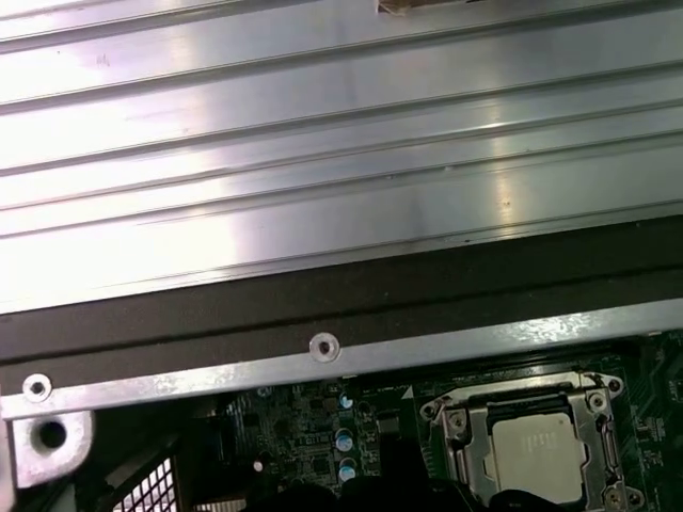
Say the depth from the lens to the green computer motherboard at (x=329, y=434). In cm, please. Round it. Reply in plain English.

The green computer motherboard at (x=329, y=434) lies at roughly 22cm from the camera.

